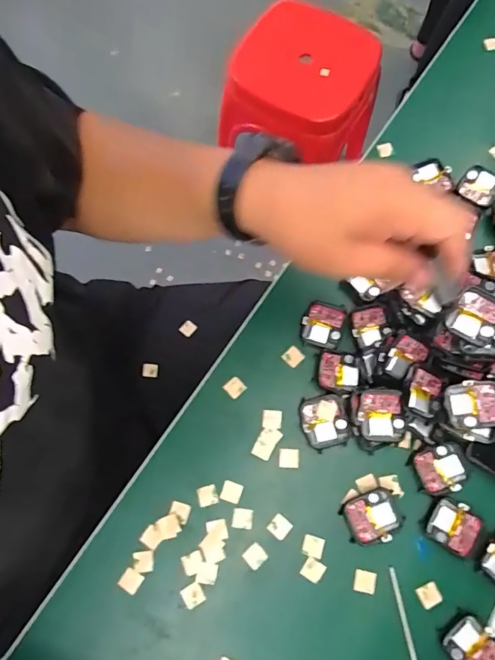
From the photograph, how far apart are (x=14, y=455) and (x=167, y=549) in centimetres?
14.9

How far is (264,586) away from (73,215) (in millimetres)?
355

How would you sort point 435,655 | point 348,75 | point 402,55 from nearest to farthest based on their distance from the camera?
1. point 435,655
2. point 348,75
3. point 402,55

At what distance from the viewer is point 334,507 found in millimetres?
366

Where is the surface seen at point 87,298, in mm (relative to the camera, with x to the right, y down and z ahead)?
(-186, -37, 504)

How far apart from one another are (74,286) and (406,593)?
0.45 m

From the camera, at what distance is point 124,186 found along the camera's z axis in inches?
13.41

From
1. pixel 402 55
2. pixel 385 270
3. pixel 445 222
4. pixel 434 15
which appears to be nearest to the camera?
pixel 445 222

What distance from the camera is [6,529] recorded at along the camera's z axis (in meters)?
0.31

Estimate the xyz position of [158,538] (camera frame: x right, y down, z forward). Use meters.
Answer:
(-0.074, 0.173, 0.361)

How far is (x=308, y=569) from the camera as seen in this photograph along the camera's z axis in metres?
0.35

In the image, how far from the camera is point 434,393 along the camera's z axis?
36.6 cm

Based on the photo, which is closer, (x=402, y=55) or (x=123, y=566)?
(x=123, y=566)

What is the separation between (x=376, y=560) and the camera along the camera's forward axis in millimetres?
354

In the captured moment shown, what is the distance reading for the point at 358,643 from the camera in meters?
0.34

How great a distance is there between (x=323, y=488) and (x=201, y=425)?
0.390ft

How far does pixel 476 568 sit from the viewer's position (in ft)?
1.15

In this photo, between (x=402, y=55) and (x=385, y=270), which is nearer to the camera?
(x=385, y=270)

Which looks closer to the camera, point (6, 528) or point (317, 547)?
point (6, 528)

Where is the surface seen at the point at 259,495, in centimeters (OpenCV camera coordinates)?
(1.1, 14.1, 37.0)

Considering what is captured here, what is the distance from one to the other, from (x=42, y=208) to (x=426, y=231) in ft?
0.85

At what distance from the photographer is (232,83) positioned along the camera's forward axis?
862mm

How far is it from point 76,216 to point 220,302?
0.21 m
